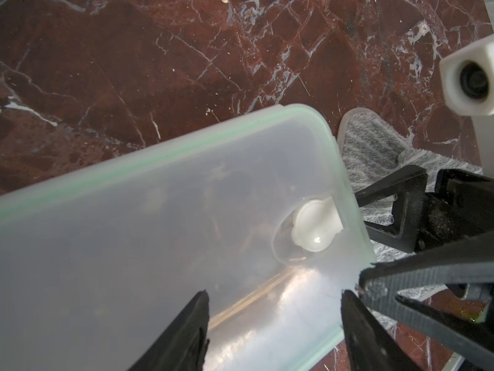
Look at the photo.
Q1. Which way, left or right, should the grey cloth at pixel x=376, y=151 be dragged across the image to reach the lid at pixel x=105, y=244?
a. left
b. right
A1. a

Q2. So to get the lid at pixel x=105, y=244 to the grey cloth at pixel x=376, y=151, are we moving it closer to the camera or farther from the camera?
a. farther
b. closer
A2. a

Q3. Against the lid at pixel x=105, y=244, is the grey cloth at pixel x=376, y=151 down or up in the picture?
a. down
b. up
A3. b

